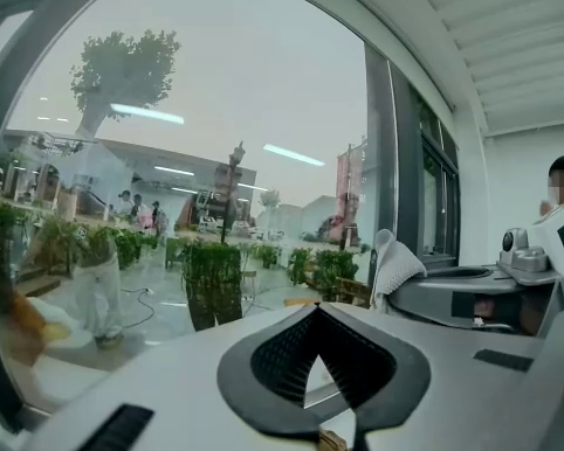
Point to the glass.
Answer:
[170,158]

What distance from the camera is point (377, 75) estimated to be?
2.963 ft

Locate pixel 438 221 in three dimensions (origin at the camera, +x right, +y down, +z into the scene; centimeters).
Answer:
(119.1, -2.4, 104.0)

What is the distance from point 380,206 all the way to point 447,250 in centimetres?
89.8

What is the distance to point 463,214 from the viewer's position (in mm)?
1064

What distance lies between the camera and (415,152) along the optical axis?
709 millimetres

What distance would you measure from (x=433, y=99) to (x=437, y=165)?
1.717ft

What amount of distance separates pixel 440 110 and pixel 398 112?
61.0cm

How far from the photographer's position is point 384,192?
85.5cm

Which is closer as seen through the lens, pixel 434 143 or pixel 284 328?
pixel 284 328

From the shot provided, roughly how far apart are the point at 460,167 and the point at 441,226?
65.9 cm

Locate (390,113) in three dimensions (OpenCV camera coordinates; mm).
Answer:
(633, -685, 827)

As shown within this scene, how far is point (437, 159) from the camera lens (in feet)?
3.02

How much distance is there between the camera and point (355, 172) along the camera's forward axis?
0.94 meters

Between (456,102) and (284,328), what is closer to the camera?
(284,328)

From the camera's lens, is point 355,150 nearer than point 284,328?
No

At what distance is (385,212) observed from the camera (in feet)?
2.77

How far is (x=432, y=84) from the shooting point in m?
0.87
